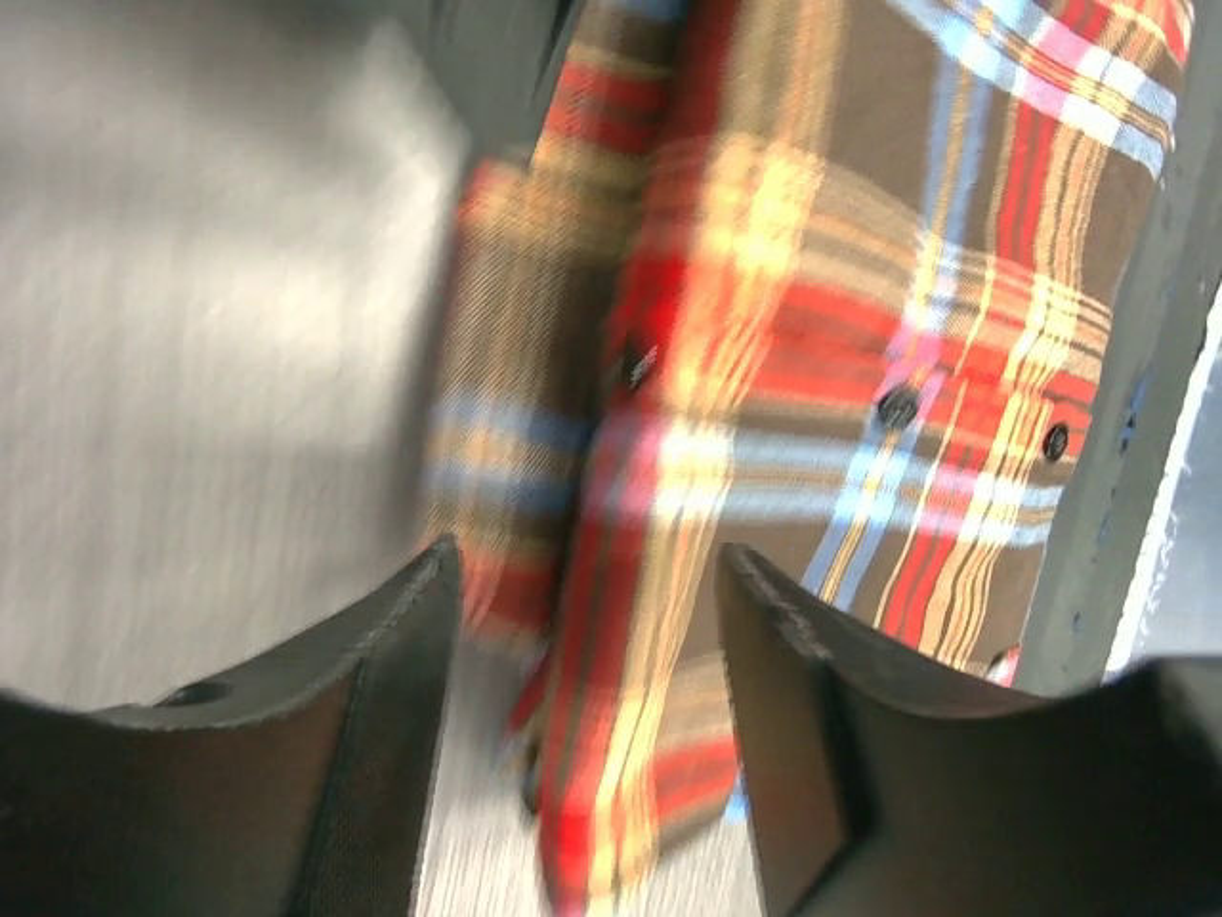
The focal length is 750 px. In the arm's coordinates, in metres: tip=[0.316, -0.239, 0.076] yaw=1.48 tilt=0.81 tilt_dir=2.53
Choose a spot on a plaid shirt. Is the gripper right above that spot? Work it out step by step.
Plaid shirt: pixel (917, 287)
Going straight down, the gripper lands at: (513, 503)
Offset right in the image ≈ 0.097 m
Offset up in the image ≈ 0.053 m
Image right, in the arm's axes = (cos(yaw), sin(yaw)) = (cos(1.48), sin(1.48)) = (0.091, 0.996)
Image up, in the arm's axes = (-sin(yaw), cos(yaw)) = (-0.996, 0.091)
Move = offset right * image right + offset up * image up = 0.097 * (0.091, 0.996) + 0.053 * (-0.996, 0.091) = (-0.044, 0.101) m
Target = tip + move = (0.316, -0.239) + (-0.044, 0.101) = (0.272, -0.138) m
Distance to move = sqrt((-0.044)^2 + 0.101^2) = 0.110 m
Lined up (within 0.02 m)? 0.110 >= 0.02, so no
